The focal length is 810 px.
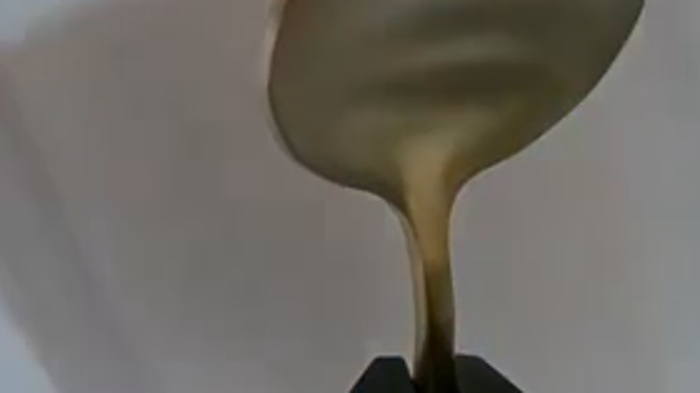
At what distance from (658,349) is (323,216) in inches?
2.69

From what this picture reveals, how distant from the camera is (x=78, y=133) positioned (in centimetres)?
11.6

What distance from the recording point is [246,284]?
0.412ft

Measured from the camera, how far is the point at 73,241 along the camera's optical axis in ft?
0.387

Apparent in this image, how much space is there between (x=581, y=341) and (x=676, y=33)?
2.17 inches

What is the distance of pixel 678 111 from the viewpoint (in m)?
0.139

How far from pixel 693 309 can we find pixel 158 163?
9.9 cm

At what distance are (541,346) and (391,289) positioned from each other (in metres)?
0.030

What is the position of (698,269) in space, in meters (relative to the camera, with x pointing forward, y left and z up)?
(0.146, -0.063, -0.013)

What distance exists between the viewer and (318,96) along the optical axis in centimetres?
9.7

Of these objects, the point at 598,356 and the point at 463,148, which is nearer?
the point at 463,148

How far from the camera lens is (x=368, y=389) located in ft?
0.304

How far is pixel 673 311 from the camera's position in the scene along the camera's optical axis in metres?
0.146

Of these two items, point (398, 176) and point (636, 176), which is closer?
point (398, 176)

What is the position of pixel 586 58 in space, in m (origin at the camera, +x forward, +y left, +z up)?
(0.102, -0.029, 0.017)

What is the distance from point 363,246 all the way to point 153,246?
3.3 centimetres

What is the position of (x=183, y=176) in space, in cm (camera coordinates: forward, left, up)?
(12.1, 2.5, 0.3)

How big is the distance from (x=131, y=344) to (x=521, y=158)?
0.227 ft

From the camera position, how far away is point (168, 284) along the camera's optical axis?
12.3 cm

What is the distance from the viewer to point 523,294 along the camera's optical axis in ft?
0.451

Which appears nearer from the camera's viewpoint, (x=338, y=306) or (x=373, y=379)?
(x=373, y=379)
